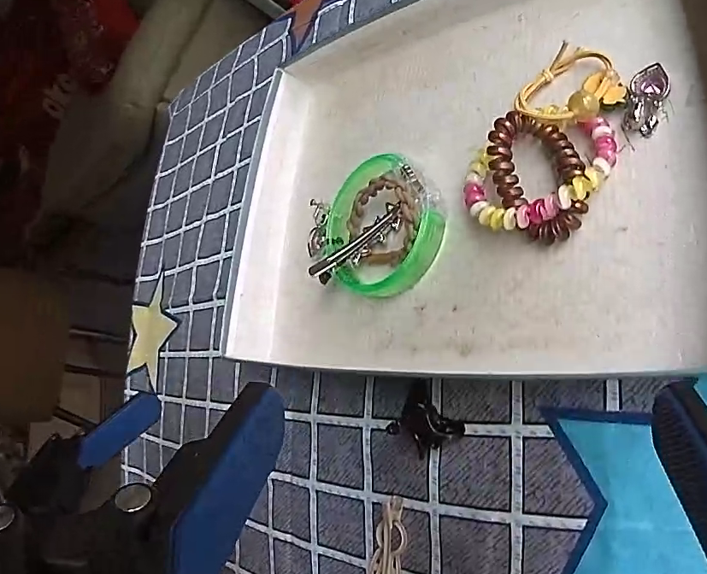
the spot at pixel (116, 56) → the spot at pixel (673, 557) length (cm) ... 180.2
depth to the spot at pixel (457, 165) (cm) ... 25.9
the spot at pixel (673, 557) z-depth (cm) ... 15.1
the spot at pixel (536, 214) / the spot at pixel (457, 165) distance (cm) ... 7.1
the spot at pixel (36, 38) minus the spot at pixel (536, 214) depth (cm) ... 132.2
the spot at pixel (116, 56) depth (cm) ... 147.1
